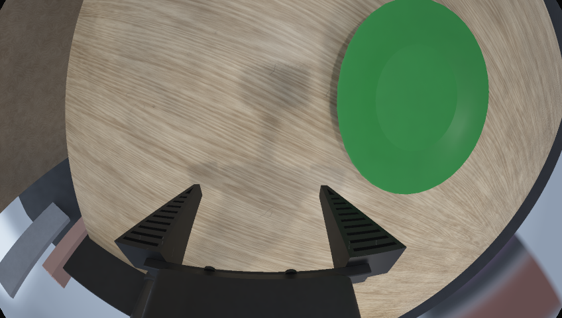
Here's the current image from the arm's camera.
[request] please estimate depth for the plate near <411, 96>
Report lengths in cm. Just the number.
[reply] 14.9
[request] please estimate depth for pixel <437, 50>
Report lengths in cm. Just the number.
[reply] 12.6
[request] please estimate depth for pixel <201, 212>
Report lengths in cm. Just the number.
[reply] 21.7
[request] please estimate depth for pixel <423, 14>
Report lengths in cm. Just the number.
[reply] 10.3
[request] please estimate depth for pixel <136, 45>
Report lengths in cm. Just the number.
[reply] 13.2
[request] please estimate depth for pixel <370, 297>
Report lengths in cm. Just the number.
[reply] 33.4
